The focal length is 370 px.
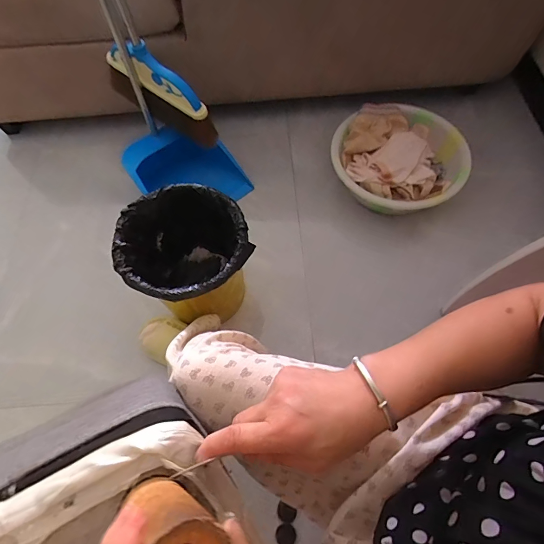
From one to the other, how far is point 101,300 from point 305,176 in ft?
2.263

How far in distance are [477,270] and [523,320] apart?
0.731 metres

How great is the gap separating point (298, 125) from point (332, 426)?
1.147 meters

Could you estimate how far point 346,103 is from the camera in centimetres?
118.2

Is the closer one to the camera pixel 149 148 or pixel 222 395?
pixel 222 395

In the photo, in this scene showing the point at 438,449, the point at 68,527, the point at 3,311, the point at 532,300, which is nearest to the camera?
the point at 68,527

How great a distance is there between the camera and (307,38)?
1.211 meters

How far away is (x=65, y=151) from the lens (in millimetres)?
1176

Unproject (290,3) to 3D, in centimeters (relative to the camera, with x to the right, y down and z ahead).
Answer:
(5.2, -76.3, 103.9)

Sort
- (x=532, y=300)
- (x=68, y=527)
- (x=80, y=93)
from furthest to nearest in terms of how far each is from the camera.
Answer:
(x=80, y=93), (x=532, y=300), (x=68, y=527)

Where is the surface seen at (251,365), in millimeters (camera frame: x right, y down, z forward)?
(-24, 109, 430)

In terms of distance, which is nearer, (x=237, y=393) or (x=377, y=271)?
(x=237, y=393)

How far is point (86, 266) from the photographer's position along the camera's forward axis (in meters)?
0.973

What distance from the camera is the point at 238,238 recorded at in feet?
2.300

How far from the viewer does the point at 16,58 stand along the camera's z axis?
99.2 cm

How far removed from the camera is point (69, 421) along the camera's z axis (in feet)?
1.156

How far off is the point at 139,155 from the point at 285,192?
433 mm

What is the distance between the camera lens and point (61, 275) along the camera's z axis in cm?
96.9

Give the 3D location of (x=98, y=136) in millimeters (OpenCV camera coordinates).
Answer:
(-537, -421, 1136)

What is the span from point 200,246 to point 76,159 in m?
0.582

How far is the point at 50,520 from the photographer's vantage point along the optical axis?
248mm

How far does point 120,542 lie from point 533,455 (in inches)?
10.37
